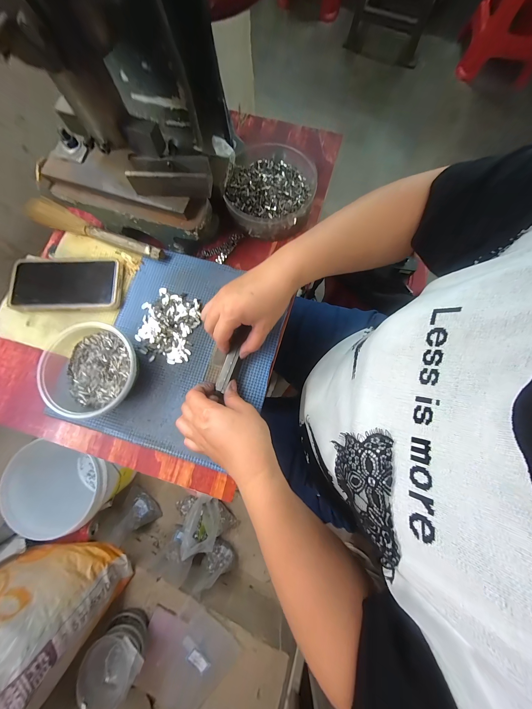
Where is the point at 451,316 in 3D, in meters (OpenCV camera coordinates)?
(0.145, -0.030, 0.189)

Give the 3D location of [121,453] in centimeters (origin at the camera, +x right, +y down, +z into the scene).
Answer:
(-19.3, 13.2, 32.3)

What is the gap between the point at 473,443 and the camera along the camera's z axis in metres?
0.162

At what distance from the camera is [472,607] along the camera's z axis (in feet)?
0.436

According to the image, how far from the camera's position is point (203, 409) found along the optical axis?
10.20 inches

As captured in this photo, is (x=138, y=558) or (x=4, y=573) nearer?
(x=4, y=573)

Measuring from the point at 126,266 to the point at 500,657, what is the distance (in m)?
0.493

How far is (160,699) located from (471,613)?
42.91 inches

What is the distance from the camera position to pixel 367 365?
0.796 feet

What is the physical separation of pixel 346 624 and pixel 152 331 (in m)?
0.376

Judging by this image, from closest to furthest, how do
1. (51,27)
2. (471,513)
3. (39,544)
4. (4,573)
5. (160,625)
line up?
(471,513), (51,27), (4,573), (39,544), (160,625)

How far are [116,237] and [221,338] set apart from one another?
236 mm

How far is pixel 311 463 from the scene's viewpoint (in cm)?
38.8

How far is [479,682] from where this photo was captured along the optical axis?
0.129 m

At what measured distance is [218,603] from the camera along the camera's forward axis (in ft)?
2.496

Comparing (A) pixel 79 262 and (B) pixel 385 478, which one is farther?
(A) pixel 79 262

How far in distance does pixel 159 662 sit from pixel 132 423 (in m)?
0.905

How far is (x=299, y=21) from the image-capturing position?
5.170 ft

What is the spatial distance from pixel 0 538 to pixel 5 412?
73.0 cm

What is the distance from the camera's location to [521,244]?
18.0cm

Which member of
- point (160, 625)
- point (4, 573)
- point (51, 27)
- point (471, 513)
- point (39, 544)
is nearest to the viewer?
point (471, 513)

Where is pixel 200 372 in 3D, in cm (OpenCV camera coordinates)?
(-9.0, 2.5, 33.3)
